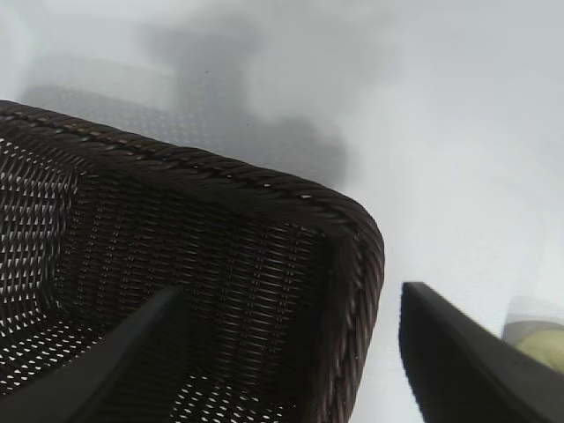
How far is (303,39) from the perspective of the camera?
0.33 metres

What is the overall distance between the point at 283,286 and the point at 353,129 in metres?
0.12

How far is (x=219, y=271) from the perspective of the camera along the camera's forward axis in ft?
1.07

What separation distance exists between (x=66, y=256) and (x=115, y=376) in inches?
12.48

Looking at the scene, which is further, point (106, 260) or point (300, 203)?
point (106, 260)

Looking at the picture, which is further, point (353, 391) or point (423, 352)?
point (353, 391)

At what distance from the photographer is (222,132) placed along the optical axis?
337 mm

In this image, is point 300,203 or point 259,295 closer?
point 300,203

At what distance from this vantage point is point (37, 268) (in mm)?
353

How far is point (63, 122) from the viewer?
268 mm

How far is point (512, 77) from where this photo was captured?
293mm

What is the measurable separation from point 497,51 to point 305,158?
0.468 feet

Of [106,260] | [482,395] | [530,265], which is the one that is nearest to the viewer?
[482,395]

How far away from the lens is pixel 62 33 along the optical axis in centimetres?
37.8

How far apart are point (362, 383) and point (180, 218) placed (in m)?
0.17

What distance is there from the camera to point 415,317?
108 millimetres

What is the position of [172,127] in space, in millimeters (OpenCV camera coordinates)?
(-86, -57, 347)

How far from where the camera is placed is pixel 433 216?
11.68 inches

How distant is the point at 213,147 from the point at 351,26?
131 mm

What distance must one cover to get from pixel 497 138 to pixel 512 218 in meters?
0.05

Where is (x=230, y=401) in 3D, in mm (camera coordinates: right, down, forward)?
(-37, 136, 308)

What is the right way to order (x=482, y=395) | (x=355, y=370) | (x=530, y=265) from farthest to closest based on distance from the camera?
(x=530, y=265) → (x=355, y=370) → (x=482, y=395)

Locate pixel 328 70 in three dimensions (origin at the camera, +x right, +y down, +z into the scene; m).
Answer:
(0.031, -0.093, 0.322)
